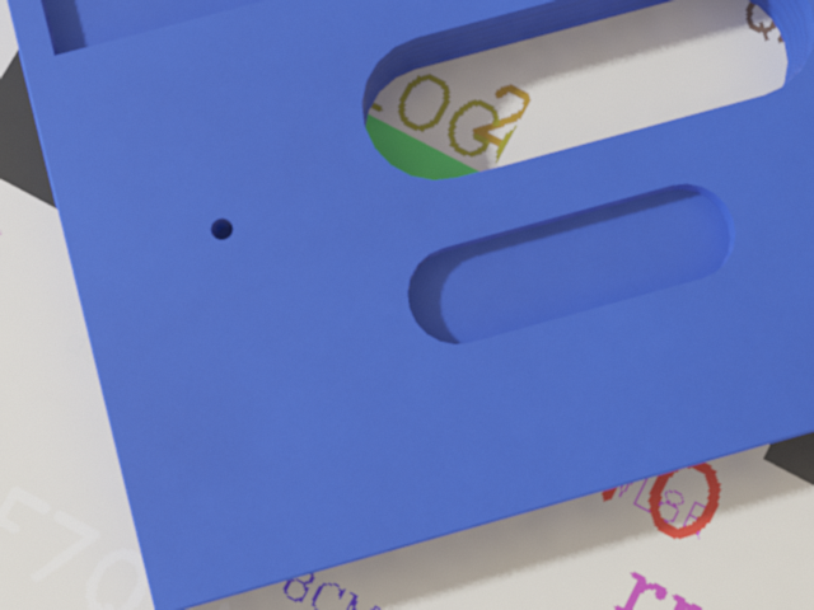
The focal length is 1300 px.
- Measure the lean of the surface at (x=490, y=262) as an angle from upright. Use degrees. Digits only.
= 90
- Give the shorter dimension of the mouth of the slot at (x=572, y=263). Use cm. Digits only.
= 2
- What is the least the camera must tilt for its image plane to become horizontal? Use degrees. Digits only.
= 9
